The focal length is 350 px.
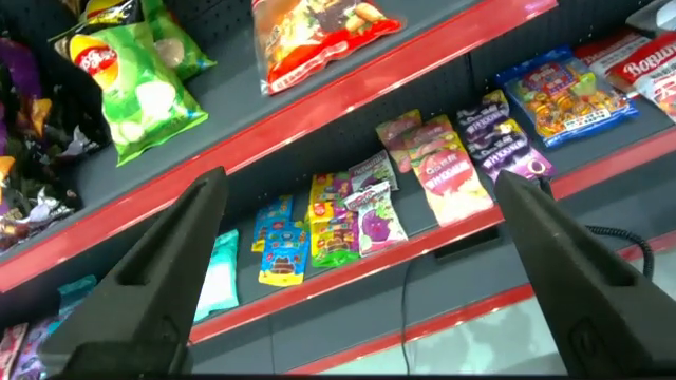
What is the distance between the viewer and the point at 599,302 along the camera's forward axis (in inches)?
3.04

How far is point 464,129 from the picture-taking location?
0.779 m

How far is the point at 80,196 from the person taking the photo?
0.526 m

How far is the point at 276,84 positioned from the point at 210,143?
11.1cm

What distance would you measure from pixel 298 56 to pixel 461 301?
813 millimetres

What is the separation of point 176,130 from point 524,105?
0.659 m

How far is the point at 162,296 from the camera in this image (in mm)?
79

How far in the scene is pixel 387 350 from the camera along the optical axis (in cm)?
101.7

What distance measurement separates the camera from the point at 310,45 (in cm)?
41.0

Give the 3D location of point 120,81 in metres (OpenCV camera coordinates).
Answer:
(-0.289, -0.154, 0.463)

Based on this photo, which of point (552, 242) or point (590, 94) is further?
point (590, 94)

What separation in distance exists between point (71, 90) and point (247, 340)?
2.917 feet

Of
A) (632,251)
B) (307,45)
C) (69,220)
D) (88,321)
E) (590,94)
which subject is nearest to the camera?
(88,321)

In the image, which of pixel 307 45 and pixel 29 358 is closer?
pixel 307 45

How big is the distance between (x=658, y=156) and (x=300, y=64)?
66.8 cm

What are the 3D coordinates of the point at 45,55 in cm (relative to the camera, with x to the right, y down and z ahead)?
(-49.2, -24.0, 58.8)

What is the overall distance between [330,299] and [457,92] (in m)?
0.717

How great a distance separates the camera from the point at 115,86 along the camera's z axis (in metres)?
0.463

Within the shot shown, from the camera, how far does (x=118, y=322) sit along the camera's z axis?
0.225ft

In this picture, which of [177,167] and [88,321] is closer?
[88,321]

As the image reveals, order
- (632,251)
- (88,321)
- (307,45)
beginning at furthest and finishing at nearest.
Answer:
(632,251)
(307,45)
(88,321)

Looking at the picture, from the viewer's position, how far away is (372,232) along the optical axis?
2.384ft

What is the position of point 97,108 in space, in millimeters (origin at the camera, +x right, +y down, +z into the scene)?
(-431, -160, 624)
